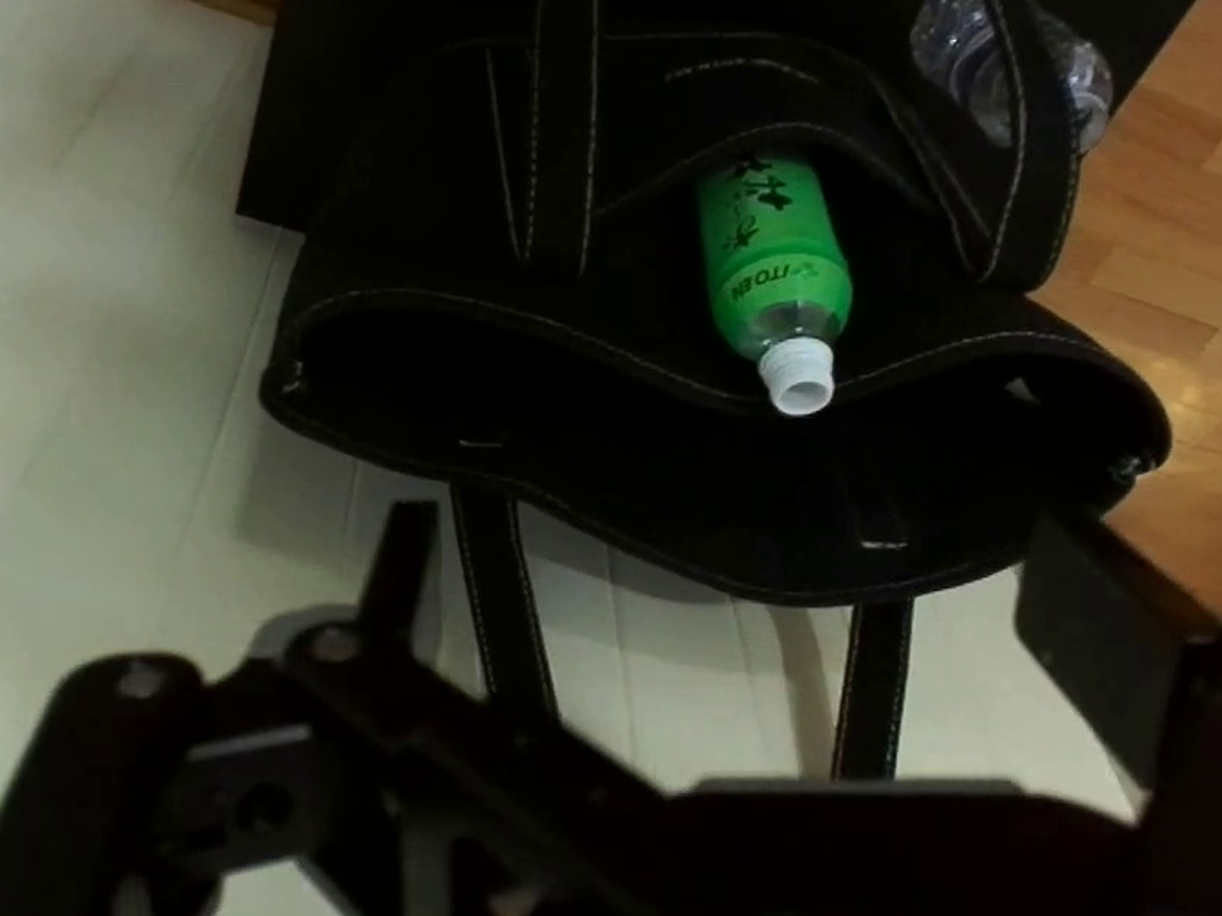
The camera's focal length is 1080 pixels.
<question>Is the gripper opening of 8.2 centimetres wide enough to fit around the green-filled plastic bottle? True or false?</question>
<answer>True</answer>
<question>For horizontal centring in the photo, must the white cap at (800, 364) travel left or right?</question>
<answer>Left</answer>
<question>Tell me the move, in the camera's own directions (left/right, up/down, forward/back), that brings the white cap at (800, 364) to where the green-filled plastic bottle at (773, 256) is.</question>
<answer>Left 0.7 centimetres, up 5.0 centimetres, forward 1.9 centimetres</answer>
